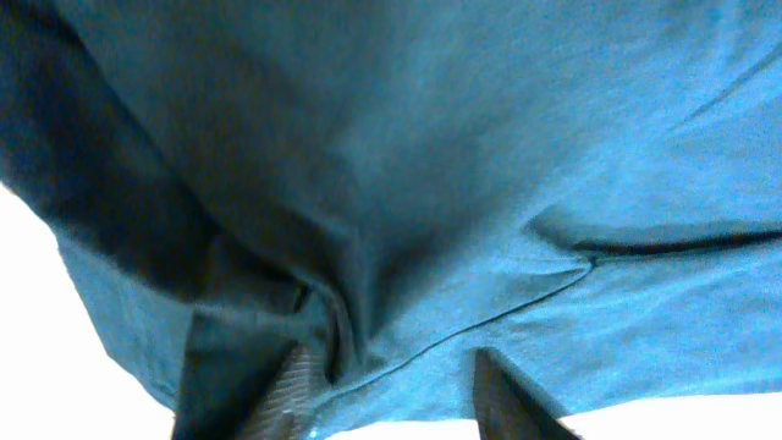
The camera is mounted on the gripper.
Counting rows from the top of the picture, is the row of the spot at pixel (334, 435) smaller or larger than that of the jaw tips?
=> The row number is larger for the spot at pixel (334, 435).
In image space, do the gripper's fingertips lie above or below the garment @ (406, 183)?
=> The gripper's fingertips appear below the garment @ (406, 183) in the photo.
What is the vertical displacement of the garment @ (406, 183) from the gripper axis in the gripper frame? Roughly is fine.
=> According to the wrist camera, the garment @ (406, 183) sits relative to the claw's center line at 0.02 m up.
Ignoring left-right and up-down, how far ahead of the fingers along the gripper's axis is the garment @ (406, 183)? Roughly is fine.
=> The approach-axis offset between the TCP and the garment @ (406, 183) is 0.06 m.
